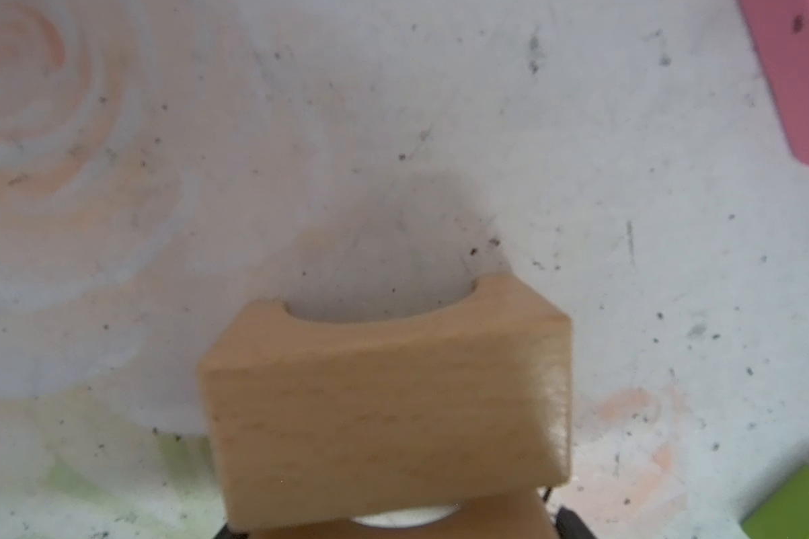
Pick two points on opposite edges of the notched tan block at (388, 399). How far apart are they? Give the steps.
Actual size ≈ 5.7 cm
Edge pixels: (211, 421), (571, 377)
Size in the image = √((571 − 211)² + (421 − 377)²) = 363 px
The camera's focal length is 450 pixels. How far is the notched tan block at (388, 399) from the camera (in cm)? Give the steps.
Depth = focal length × actual size ÷ size in the image = 450 × 5.7 ÷ 363 = 7.1 cm
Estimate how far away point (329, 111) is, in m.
0.09
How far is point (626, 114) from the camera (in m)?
0.09
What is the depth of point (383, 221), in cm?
9.5
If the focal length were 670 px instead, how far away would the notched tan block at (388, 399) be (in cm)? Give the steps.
Depth = focal length × actual size ÷ size in the image = 670 × 5.7 ÷ 363 = 10.5 cm
